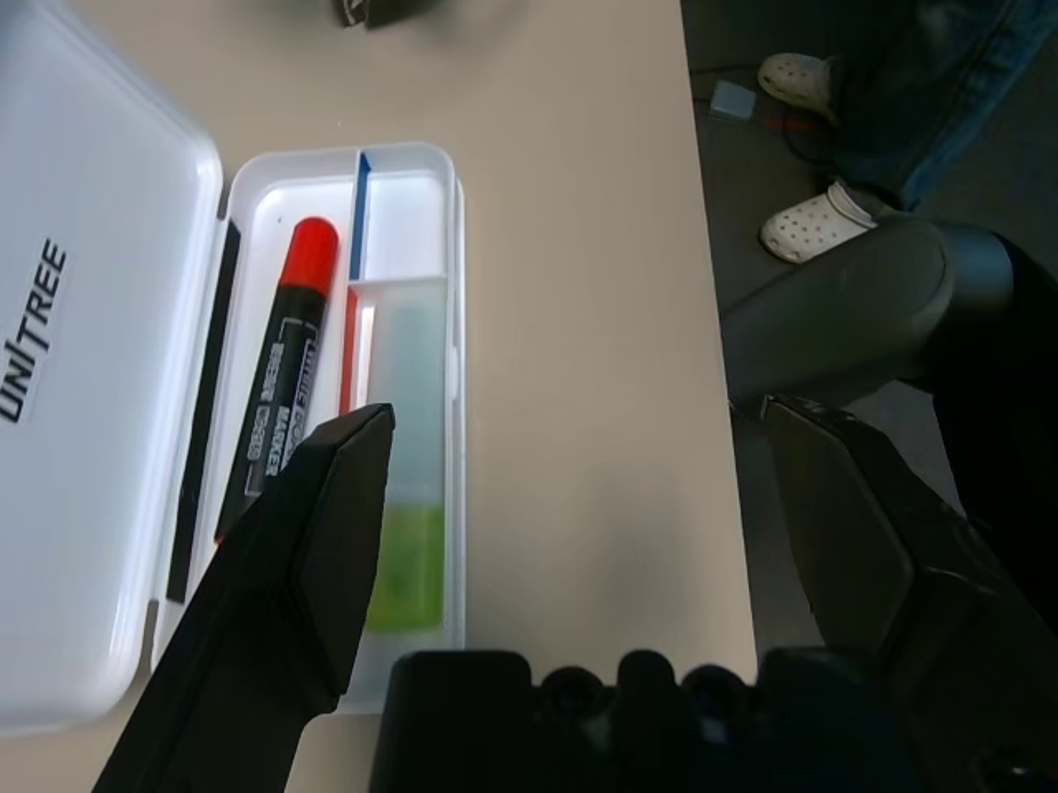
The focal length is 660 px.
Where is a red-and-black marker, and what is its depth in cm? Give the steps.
Pixel: (276, 412)
Edge pixels: (254, 376), (309, 390)
Apparent size = √((309 - 254)² + (390 - 376)²) = 57 px
Physical size ≈ 1.8 cm
Depth = focal length · physical size / apparent size = 660 · 1.8 / 57 = 20.8 cm
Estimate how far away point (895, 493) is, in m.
0.086
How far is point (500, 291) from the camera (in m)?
0.242
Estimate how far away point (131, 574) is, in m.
0.187
